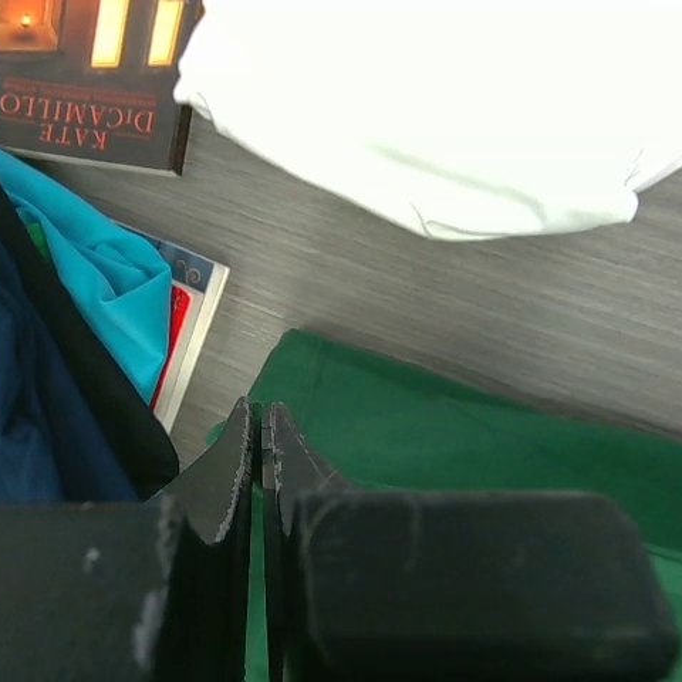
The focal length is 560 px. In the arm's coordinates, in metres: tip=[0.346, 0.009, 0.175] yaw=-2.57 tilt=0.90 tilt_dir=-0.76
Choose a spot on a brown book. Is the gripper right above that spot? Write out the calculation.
Brown book: pixel (80, 71)
Where the gripper would land: (344, 376)
Gap right in the image ≈ -0.153 m
Gap up in the image ≈ 0.174 m
Image right, in the arm's axes = (cos(yaw), sin(yaw)) = (cos(-2.57), sin(-2.57)) = (-0.841, -0.541)
Image up, in the arm's axes = (-sin(yaw), cos(yaw)) = (0.541, -0.841)
Move = gap right × image right + gap up × image up = -0.153 × (-0.841, -0.541) + 0.174 × (0.541, -0.841) = (0.223, -0.064) m
Goal = tip + move = (0.346, 0.009) + (0.223, -0.064) = (0.569, -0.055) m
Distance to move = √(0.223² + (-0.064)²) = 0.232 m
Lined up (within 0.02 m)? 0.232 ≥ 0.02, so no
